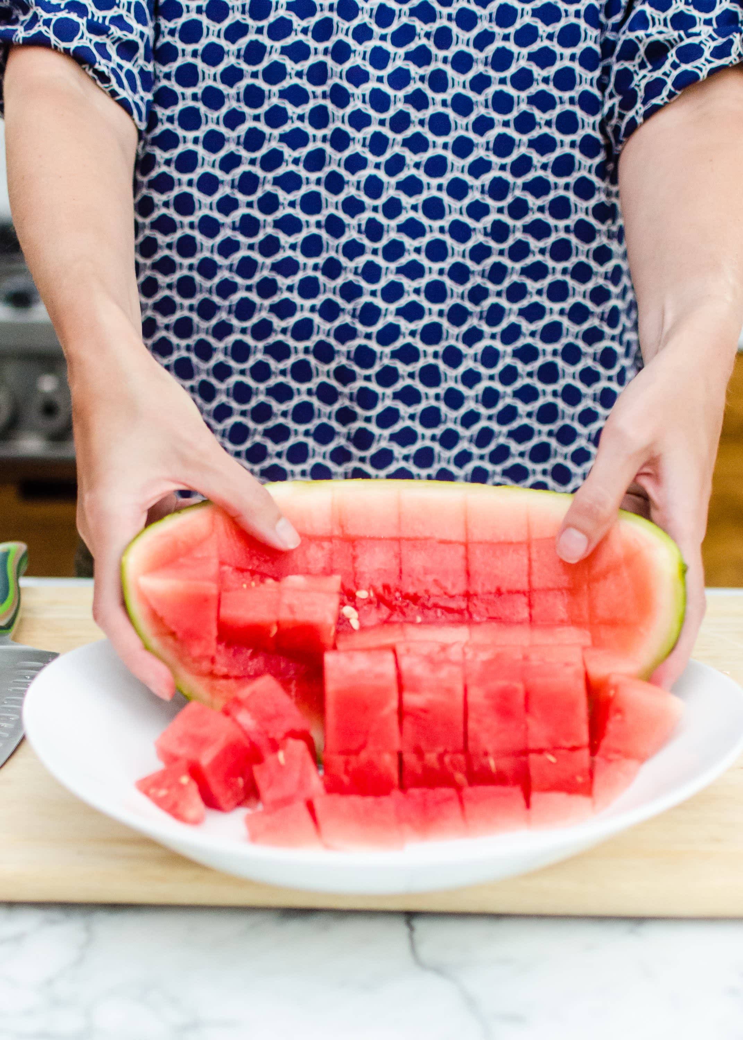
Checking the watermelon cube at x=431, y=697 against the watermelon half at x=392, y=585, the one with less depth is the watermelon cube.
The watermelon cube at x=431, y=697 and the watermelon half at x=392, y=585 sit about 106 millimeters from each other.
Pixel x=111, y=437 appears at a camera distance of 546 millimeters.
